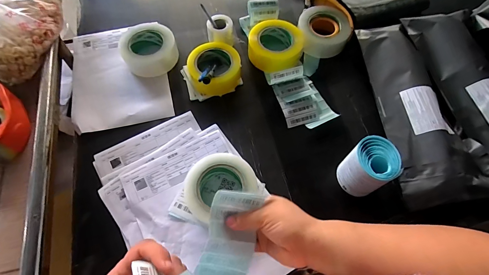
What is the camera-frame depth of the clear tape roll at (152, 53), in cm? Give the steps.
Opposite edges: (119, 49), (178, 49)
Real size parallel to the image plane ≈ 13.7 cm
Size in the image = 178 − 119 = 59 px
Focal length ≈ 270 px
Distance from the camera = focal length × real size ÷ size in the image = 270 × 13.7 ÷ 59 = 62.7 cm
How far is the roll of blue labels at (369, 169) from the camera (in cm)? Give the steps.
Opposite edges: (338, 183), (397, 149)
Real size parallel to the image plane ≈ 12.0 cm
Size in the image = √((397 − 338)² + (183 − 149)²) = 68 px
Distance from the camera = focal length × real size ÷ size in the image = 270 × 12.0 ÷ 68 = 47.6 cm
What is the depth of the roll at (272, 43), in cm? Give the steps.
Opposite edges: (248, 46), (303, 46)
Real size parallel to the image plane ≈ 13.1 cm
Size in the image = 303 − 248 = 55 px
Distance from the camera = focal length × real size ÷ size in the image = 270 × 13.1 ÷ 55 = 64.3 cm
